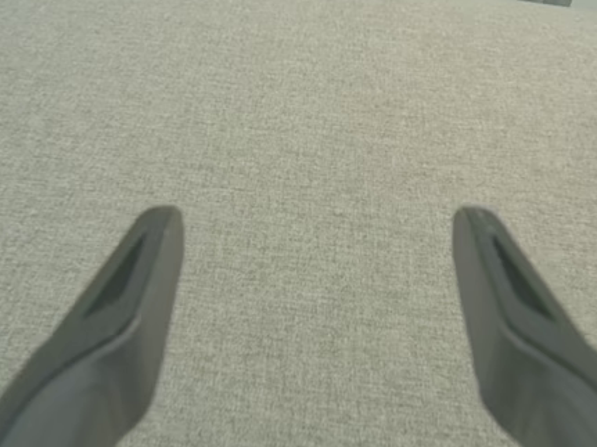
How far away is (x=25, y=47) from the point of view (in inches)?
13.08

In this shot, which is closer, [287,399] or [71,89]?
[287,399]

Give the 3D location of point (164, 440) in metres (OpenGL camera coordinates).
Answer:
(-0.038, -0.062, -0.194)

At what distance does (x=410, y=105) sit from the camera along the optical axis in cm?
32.4

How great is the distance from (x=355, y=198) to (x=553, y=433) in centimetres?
19.4

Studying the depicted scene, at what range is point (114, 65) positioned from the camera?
1.070 feet

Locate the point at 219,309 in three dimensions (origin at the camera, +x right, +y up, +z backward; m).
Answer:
(-0.026, -0.028, -0.225)

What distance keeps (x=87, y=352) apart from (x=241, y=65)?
27.5 cm

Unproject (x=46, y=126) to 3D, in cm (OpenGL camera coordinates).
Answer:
(-10.7, 4.1, -28.4)

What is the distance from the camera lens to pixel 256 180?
27.0 cm

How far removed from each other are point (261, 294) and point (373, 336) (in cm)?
4.0

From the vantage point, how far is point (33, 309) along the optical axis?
218 mm

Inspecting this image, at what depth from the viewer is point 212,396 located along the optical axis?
0.204 metres

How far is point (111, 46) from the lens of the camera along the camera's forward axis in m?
0.339

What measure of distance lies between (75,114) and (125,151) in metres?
0.036

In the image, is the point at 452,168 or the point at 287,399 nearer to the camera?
the point at 287,399

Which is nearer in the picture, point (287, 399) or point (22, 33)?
point (287, 399)

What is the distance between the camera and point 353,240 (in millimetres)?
253

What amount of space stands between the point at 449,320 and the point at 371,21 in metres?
0.226

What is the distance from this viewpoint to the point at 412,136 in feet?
0.996

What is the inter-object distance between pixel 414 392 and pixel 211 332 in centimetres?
6.7
